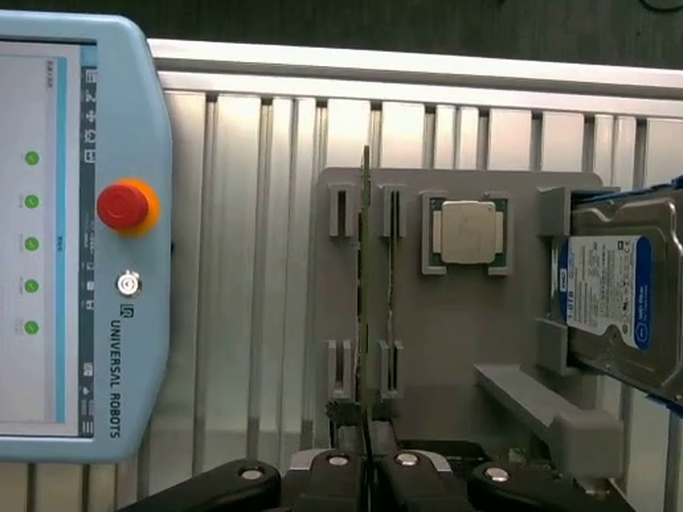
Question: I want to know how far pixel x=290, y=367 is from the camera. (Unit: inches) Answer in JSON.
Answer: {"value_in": 15.0}

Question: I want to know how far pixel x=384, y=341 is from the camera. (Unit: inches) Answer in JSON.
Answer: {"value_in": 14.7}

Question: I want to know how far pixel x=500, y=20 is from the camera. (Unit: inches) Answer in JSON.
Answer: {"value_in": 48.9}

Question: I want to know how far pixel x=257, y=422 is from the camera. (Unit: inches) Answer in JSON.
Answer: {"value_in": 15.1}

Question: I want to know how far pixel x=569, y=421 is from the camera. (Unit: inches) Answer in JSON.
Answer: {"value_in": 9.6}

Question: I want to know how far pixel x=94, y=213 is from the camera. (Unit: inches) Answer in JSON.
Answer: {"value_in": 13.4}

